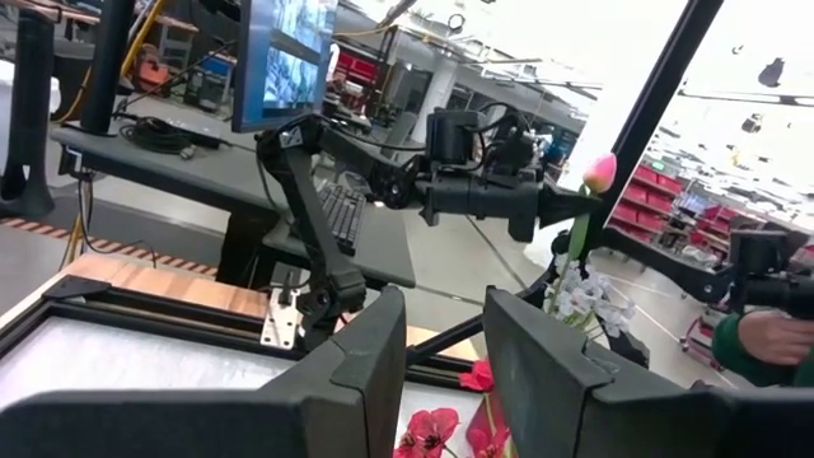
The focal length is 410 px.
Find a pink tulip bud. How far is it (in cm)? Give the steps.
Location: (598, 178)
Endpoints: (589, 189), (615, 159)
Size in the image = sqrt((615 - 589)^2 + (189 - 159)^2) = 40 px
Real size ≈ 4.2 cm
Distance from the camera = focal length * real size / size in the image = 410 * 4.2 / 40 = 43.0 cm
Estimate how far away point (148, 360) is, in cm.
55.1
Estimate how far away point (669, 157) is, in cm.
448.4
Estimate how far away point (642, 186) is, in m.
4.844
